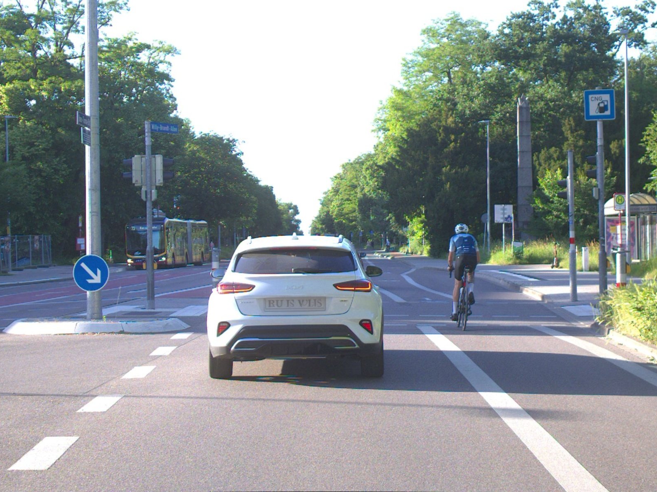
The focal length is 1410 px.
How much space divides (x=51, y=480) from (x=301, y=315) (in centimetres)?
514

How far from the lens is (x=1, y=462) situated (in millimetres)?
9244

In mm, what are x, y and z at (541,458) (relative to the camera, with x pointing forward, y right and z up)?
(9447, 1426, -1416)

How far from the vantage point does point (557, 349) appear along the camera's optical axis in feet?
57.5

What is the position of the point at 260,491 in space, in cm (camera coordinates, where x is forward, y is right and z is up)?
(824, -40, -143)

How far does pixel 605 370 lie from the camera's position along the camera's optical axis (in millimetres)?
15232

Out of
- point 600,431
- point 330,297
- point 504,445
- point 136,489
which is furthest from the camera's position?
point 330,297

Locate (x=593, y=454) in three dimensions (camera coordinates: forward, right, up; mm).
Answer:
(9809, 1846, -1446)

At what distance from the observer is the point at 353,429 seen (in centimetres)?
1063

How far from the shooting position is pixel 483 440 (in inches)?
403

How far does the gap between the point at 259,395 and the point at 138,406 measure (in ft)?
4.40

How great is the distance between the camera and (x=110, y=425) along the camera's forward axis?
10983 millimetres

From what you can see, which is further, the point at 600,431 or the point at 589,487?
the point at 600,431

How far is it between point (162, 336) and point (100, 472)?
39.5ft

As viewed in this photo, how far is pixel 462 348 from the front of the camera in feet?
58.4

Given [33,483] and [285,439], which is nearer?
[33,483]

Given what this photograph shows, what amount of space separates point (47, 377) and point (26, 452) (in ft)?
17.4

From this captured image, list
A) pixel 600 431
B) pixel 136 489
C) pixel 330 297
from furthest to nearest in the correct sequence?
pixel 330 297 > pixel 600 431 > pixel 136 489

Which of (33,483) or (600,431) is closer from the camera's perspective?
(33,483)

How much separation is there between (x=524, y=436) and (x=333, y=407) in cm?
217

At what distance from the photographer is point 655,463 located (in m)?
9.27

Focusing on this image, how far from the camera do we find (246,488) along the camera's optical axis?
8284 millimetres

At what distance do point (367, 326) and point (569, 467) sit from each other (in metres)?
4.52
